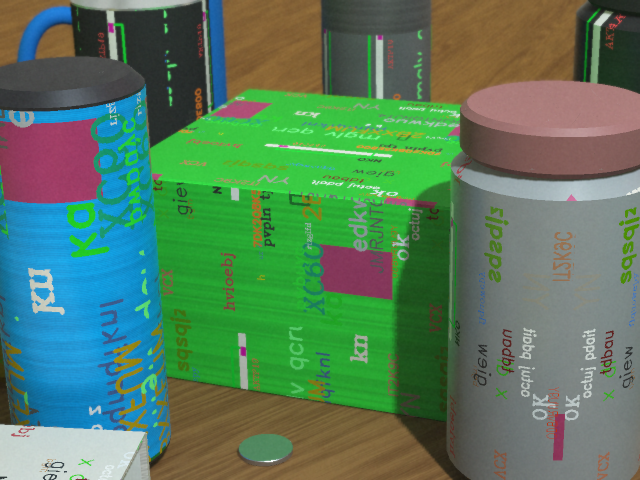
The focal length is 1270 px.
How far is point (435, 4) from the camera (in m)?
4.495
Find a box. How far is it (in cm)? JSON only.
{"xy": [310, 249], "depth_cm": 44.8}
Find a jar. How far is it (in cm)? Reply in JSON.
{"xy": [545, 284], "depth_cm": 36.9}
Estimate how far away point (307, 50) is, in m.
3.853
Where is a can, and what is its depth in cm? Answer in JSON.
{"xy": [80, 250], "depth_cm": 38.6}
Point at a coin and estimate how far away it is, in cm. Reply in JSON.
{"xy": [265, 450], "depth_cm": 43.5}
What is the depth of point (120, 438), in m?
0.384
